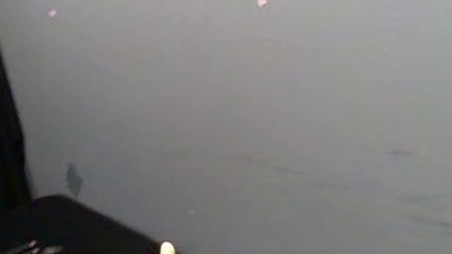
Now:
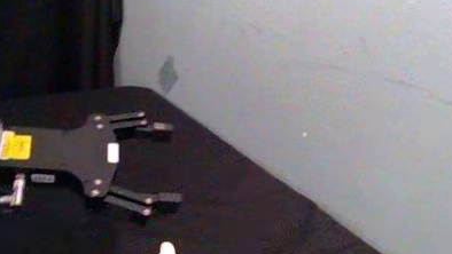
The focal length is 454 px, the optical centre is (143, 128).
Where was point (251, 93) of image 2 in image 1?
[142, 184]
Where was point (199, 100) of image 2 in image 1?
[104, 197]
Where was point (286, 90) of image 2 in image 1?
[167, 178]
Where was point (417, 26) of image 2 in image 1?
[239, 114]
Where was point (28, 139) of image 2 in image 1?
out of view
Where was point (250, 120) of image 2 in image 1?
[148, 208]
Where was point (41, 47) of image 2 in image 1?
out of view
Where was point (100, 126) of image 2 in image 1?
out of view
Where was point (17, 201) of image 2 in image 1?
out of view
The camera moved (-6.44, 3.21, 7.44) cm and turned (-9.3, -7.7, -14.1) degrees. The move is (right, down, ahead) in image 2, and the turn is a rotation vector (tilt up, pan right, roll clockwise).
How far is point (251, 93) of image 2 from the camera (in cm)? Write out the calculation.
Match in image 1: (142, 184)
Lens distortion: small
Corrected for the turn = (142, 184) rotated by (9.3, 7.7, 14.1) degrees = (198, 116)
Shift in x = 198 - 251 = -53 px
Pixels from centre = 198 - 143 = 55 px
Depth = (focal length · move right - pixels from centre · move ahead) / shift = (454 · (-6.44) - 55 · 7.44) / (-53) = (-2923.76 - 409.2) / (-53) = -3332.96 / (-53) = 62.9 cm
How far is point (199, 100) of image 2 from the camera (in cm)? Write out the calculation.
Match in image 1: (104, 197)
Lens distortion: small
Corrected for the turn = (104, 197) rotated by (9.3, 7.7, 14.1) degrees = (158, 119)
Shift in x = 158 - 199 = -41 px
Pixels from centre = 158 - 143 = 15 px
Depth = (focal length · move right - pixels from centre · move ahead) / shift = (454 · (-6.44) - 15 · 7.44) / (-41) = (-2923.76 - 111.6) / (-41) = -3035.36 / (-41) = 74.0 cm
